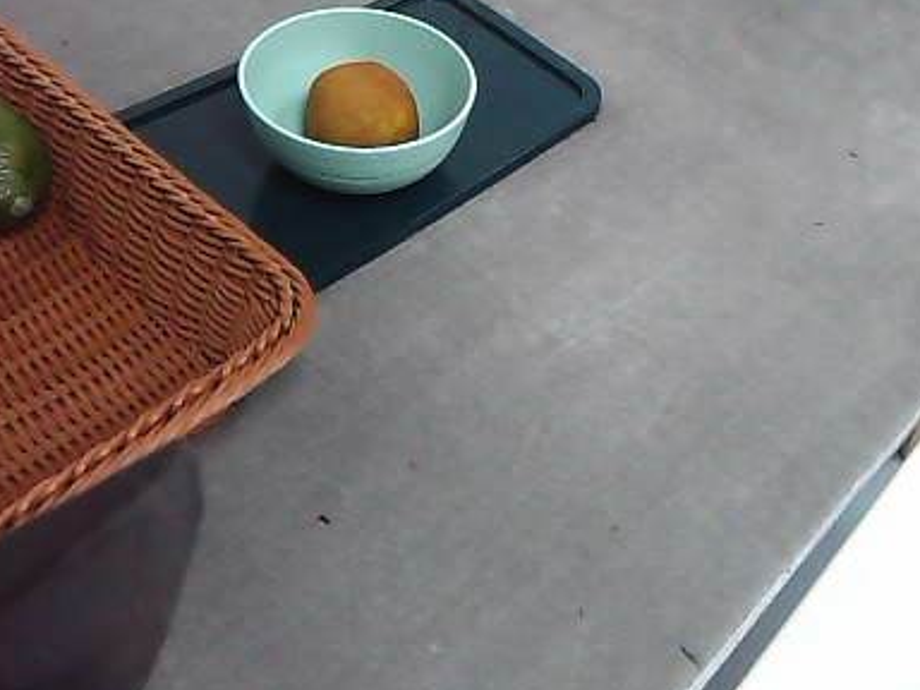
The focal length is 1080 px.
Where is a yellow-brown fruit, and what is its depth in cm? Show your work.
Location: (362, 104)
Opposite edges: (307, 104), (415, 104)
Size in the image = 415 − 307 = 108 px
True size ≈ 5.6 cm
Distance = focal length × true size ÷ size in the image = 1080 × 5.6 ÷ 108 = 56.0 cm
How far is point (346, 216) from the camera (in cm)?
57.6
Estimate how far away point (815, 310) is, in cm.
58.3
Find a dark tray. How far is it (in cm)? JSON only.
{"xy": [518, 97], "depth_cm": 66.8}
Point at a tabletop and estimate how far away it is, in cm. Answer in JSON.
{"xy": [782, 58], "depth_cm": 74.8}
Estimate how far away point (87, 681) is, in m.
0.100
